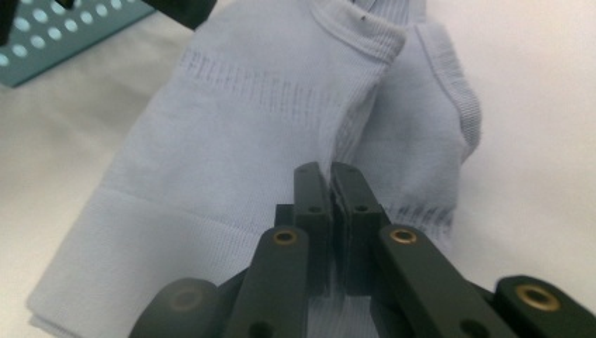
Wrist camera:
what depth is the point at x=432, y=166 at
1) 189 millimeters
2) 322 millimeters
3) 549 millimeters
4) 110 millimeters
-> 4
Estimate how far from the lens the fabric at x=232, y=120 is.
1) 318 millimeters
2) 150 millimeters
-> 2
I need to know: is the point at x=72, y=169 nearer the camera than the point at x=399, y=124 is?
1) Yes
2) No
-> 2
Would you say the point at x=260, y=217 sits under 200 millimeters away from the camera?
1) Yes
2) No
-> 1
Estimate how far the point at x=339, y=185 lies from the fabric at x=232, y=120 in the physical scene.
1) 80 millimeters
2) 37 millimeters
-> 1
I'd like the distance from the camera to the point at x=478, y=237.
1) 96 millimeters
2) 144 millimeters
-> 2
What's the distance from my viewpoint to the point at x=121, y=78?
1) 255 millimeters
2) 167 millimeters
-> 1
